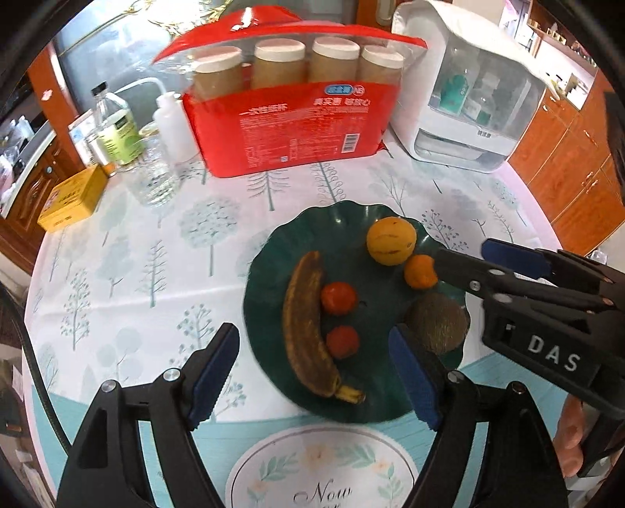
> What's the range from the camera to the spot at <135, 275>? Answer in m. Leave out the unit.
0.251
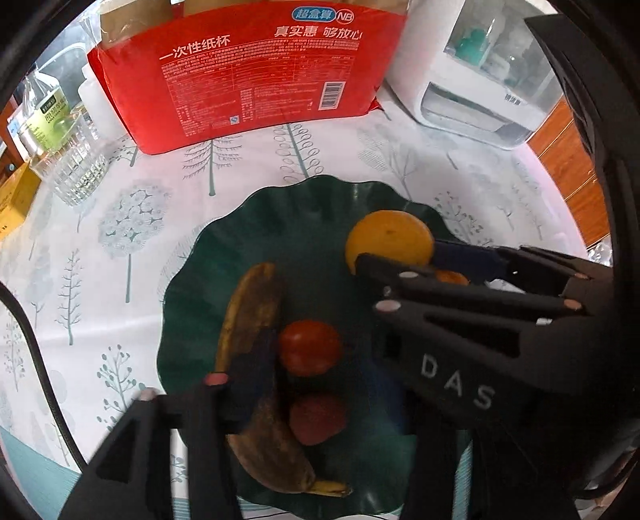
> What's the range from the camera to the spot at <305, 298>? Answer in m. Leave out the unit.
0.159
